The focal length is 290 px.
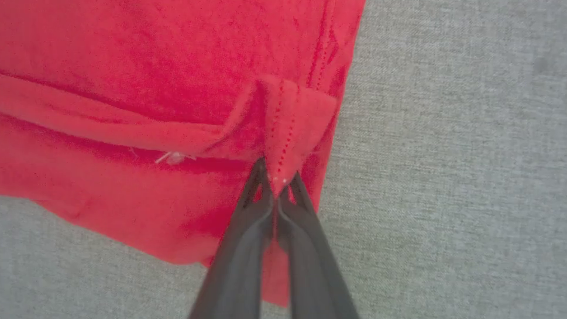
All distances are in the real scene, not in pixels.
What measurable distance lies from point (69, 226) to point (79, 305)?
1.65 inches

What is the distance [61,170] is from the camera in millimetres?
139

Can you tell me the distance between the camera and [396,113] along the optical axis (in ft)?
0.420

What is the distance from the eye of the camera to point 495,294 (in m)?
0.132

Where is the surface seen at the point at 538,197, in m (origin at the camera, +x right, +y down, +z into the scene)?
(0.108, 0.016, 0.127)

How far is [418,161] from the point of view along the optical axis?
129 millimetres

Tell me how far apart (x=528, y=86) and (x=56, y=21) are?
0.746ft

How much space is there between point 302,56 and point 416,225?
0.089 m

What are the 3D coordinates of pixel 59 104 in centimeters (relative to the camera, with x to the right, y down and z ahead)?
(-11.3, -2.7, 13.4)

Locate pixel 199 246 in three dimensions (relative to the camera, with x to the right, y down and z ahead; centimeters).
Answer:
(-3.9, 4.0, 13.5)

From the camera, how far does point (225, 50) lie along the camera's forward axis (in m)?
0.129

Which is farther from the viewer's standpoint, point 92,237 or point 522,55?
point 92,237

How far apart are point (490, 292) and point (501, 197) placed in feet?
0.136

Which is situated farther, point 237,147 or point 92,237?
point 92,237

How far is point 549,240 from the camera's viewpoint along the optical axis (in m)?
0.129

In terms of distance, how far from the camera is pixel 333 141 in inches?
5.13

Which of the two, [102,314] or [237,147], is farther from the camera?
[102,314]

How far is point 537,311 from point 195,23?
199 millimetres

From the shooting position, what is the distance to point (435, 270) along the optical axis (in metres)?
0.133

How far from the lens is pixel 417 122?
0.419ft
